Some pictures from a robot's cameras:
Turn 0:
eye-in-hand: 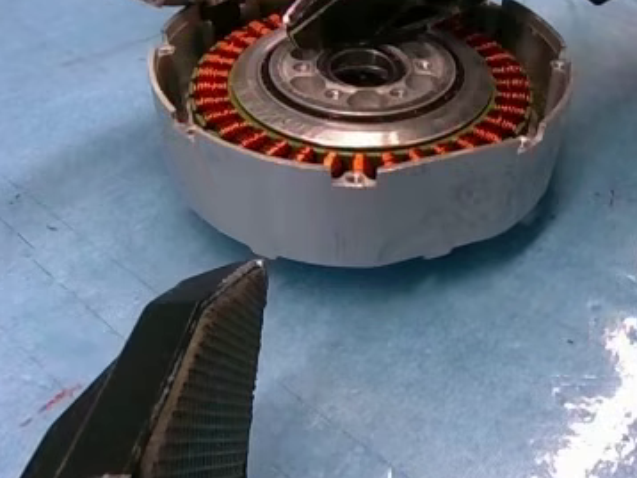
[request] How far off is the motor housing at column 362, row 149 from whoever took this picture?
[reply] approx. 135 mm
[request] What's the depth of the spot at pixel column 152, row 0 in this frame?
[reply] approx. 146 mm
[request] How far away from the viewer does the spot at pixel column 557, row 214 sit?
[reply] approx. 163 mm
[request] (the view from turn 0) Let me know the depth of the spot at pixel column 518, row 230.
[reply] approx. 159 mm
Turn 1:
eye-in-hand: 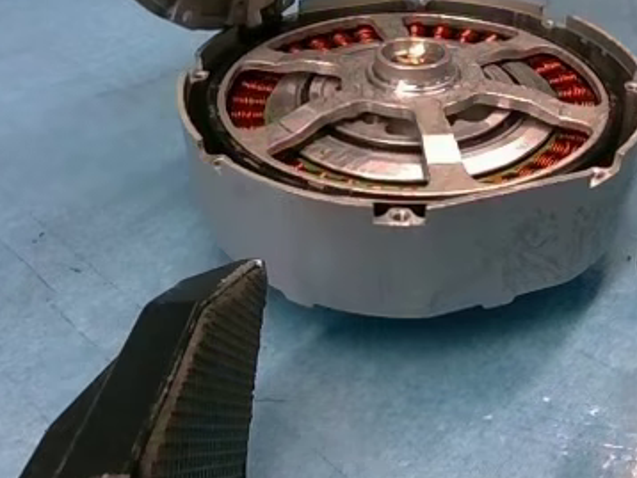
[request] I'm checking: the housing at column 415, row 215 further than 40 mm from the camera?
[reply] yes
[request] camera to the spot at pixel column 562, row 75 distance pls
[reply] approx. 147 mm
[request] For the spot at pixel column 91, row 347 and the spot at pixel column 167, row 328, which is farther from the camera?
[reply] the spot at pixel column 91, row 347
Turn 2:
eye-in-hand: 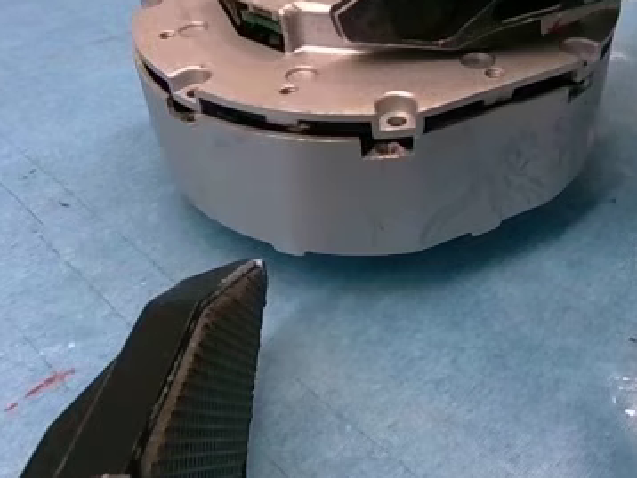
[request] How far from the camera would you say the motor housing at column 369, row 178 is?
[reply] approx. 107 mm
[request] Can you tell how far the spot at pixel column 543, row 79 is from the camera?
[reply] approx. 105 mm
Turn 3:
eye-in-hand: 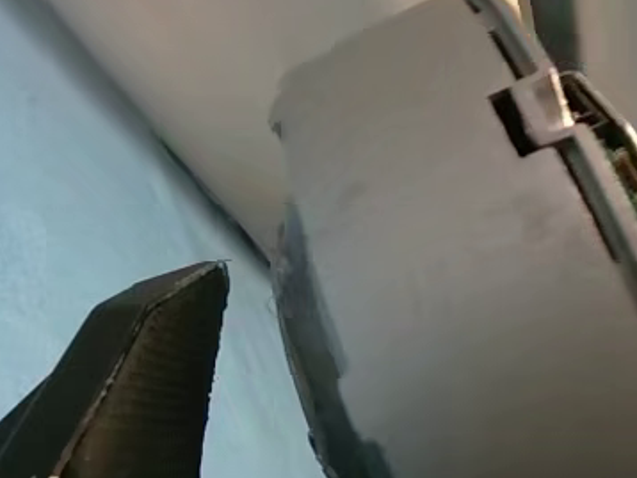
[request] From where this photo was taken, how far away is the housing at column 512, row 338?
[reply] approx. 72 mm
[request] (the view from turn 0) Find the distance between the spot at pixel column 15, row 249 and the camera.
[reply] approx. 158 mm
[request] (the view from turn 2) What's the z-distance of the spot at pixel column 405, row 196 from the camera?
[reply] approx. 110 mm
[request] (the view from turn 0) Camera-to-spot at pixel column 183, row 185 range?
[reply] approx. 142 mm
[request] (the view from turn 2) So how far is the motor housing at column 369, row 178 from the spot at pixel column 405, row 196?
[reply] approx. 7 mm
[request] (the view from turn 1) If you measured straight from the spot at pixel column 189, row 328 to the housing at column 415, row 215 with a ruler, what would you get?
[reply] approx. 43 mm
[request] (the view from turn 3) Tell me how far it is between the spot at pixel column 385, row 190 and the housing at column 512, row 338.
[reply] approx. 22 mm
